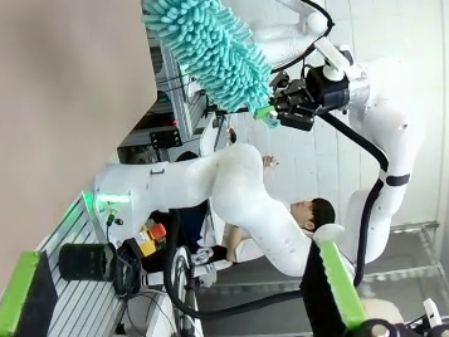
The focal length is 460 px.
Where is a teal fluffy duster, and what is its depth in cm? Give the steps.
Position in the image: (214, 47)
Edge pixels: (184, 69), (243, 24)
Span in the image = √((243 − 184)² + (69 − 24)²) = 74 px
Actual span ≈ 10.7 cm
Distance = focal length × actual span / span in the image = 460 × 10.7 / 74 = 66.5 cm
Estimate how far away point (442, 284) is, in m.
2.944
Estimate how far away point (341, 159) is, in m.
3.523
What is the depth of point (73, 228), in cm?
96.2
